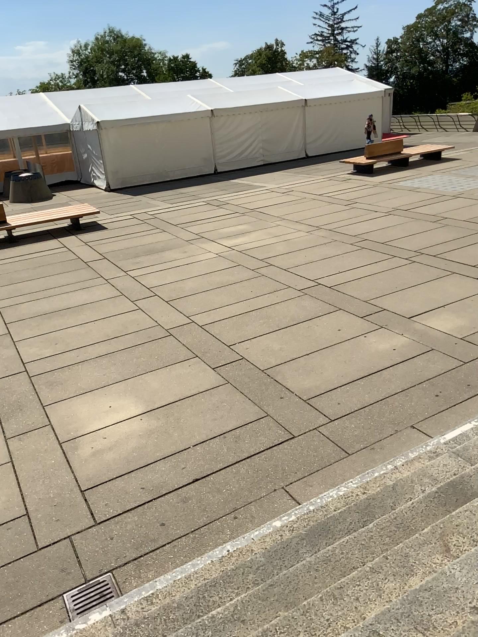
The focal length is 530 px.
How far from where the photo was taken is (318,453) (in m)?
4.29

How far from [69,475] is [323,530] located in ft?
6.91

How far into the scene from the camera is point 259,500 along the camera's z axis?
382cm

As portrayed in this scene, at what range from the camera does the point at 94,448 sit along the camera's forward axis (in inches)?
177

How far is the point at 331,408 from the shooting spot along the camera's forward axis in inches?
191

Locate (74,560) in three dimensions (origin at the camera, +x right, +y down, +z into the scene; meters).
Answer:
(-1.05, 1.61, 3.41)

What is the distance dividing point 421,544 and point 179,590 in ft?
4.31

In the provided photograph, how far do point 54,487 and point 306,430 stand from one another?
2090 millimetres

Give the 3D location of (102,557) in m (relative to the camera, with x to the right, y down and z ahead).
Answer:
(-0.88, 1.59, 3.42)

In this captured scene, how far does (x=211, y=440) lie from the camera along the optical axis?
452 cm

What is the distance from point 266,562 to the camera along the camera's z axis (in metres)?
2.98

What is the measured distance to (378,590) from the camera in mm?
2379

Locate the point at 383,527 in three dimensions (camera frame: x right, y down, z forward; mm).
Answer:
(806, 1198, 2926)

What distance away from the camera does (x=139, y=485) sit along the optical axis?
13.2ft

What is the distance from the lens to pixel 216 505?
3.80 m
